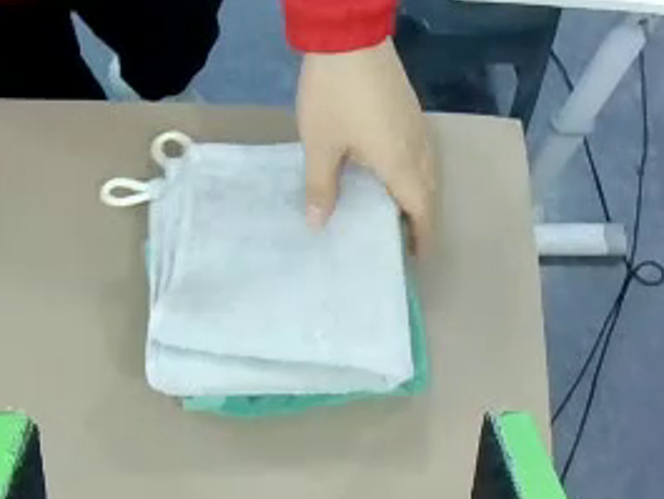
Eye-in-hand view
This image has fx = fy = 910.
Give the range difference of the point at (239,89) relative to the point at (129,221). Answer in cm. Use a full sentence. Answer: The extra depth of the point at (239,89) over the point at (129,221) is 107.8 centimetres.
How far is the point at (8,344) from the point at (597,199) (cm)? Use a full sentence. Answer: Taking depth into account, the point at (8,344) and the point at (597,199) are 135.4 centimetres apart.
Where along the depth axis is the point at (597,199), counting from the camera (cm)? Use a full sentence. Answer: In camera coordinates, the point at (597,199) has a depth of 172.5 centimetres.
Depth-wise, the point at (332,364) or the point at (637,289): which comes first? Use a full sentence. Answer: Between the point at (332,364) and the point at (637,289), the one that comes first in depth is the point at (332,364).
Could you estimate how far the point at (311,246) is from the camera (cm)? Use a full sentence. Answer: The image puts the point at (311,246) at a depth of 58.6 centimetres.
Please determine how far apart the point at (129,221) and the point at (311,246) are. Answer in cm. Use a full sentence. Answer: The segment joining the point at (129,221) and the point at (311,246) has a length of 15.3 centimetres.
